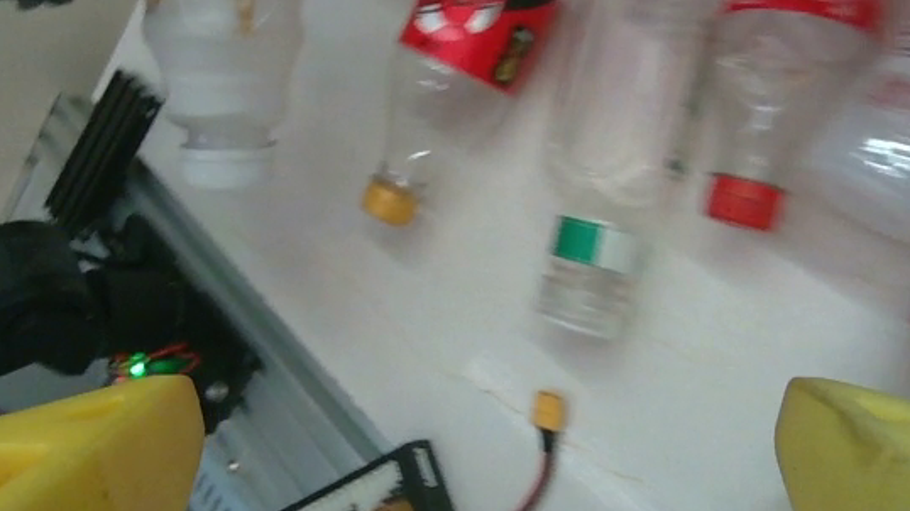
Q: If a loop walks image rows from top to bottom, which of the red-labelled bottle located at [481, 19] or the red cap located at [741, 202] does it hit first?
A: the red-labelled bottle
Q: Suppose a sheet of paper hides the photo's left half. Would most of the red cap located at [741, 202] be hidden?
A: no
